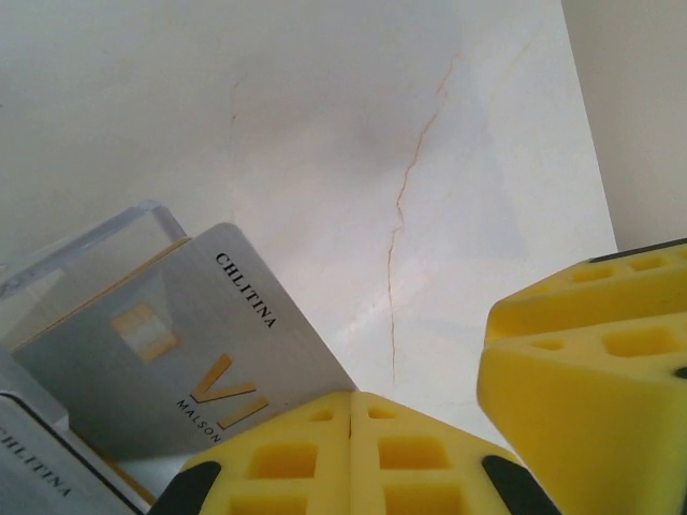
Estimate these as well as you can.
* **depth excess of the spot at pixel (x=539, y=260) over the spot at pixel (x=50, y=253):** 19.7 cm.
* **the spot at pixel (x=320, y=91) or the spot at pixel (x=495, y=418) in front:** The spot at pixel (x=495, y=418).
* **the spot at pixel (x=316, y=401)-the spot at pixel (x=395, y=341) closer to camera:** The spot at pixel (x=316, y=401).
* **the spot at pixel (x=104, y=143) distance from lens:** 12.7 cm.
